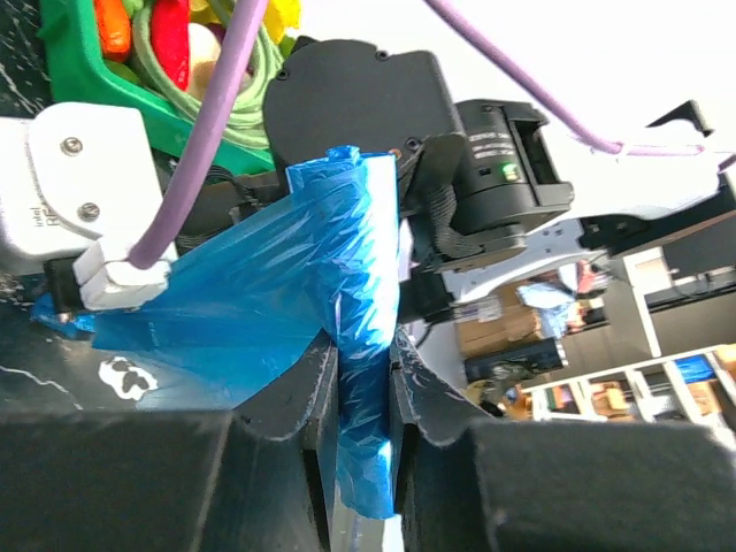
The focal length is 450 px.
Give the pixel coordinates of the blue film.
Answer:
(346, 254)

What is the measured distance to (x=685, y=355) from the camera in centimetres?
309.4

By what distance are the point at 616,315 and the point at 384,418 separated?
3395 mm

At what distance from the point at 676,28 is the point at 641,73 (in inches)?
2.87

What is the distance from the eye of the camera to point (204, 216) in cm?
20.5

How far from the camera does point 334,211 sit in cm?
11.4

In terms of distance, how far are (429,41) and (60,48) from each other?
0.583 metres

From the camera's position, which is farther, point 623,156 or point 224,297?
point 623,156

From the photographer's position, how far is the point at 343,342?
0.119 meters

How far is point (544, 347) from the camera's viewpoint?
93.5cm

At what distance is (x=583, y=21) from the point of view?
0.706 meters

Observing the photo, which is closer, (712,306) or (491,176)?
(491,176)

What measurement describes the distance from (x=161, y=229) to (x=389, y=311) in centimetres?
6.8

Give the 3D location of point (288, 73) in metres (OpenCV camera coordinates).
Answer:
(-0.028, -0.071, 0.152)

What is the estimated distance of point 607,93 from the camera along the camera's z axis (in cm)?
77.2

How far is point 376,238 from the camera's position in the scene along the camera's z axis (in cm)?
11.5

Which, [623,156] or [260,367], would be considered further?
[623,156]

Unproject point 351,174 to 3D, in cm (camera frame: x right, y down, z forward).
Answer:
(-0.4, -2.6, 11.0)
